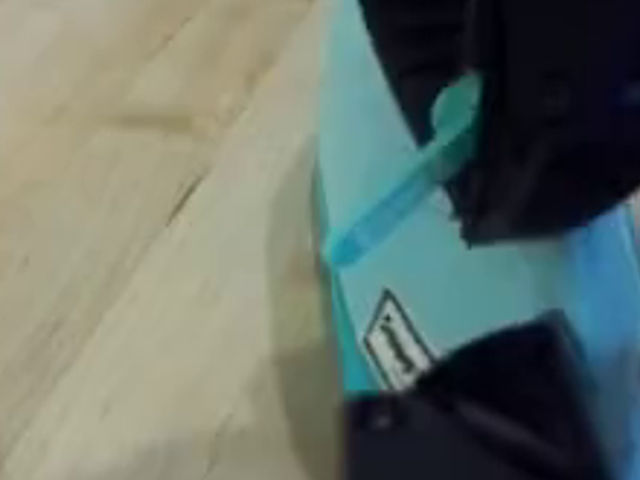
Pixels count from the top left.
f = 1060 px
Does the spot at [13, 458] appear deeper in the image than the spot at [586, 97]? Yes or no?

Yes.

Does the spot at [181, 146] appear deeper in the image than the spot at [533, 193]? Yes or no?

Yes.

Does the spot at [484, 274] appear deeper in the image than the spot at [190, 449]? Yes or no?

No.

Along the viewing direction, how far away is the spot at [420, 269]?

About 21.7 centimeters.

